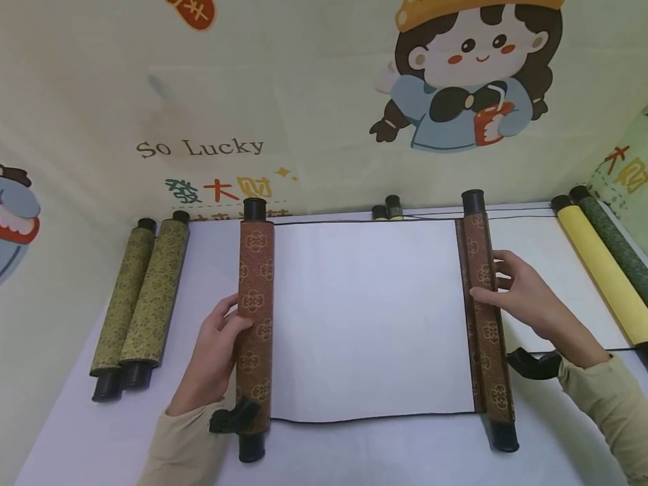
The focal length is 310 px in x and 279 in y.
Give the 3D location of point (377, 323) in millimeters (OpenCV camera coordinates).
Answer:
(75, 125, 431)

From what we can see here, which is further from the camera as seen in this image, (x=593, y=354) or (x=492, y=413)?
(x=492, y=413)

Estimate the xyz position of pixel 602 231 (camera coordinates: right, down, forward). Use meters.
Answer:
(0.522, -0.024, 0.531)

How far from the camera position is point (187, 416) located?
35.2 centimetres

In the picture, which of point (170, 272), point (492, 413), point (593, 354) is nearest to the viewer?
point (593, 354)

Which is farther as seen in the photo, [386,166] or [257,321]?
[386,166]

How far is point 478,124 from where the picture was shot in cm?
50.5

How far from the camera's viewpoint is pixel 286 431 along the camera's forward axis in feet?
1.430

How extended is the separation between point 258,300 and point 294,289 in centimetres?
5.2

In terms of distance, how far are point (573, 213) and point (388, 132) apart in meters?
0.412

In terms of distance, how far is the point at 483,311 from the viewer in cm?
39.9

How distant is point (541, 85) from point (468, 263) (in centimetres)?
33.0

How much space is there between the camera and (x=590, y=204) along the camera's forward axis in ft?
1.865

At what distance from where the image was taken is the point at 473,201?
0.427m

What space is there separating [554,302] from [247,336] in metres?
0.375

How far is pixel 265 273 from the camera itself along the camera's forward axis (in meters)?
0.432

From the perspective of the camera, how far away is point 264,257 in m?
0.432

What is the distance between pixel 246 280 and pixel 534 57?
1.755ft

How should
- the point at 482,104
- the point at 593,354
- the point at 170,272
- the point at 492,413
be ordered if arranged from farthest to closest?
the point at 170,272, the point at 482,104, the point at 492,413, the point at 593,354

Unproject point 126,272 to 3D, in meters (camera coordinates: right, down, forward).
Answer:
(-0.345, 0.059, 0.596)

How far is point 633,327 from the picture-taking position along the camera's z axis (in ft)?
1.376

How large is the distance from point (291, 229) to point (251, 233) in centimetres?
5.7
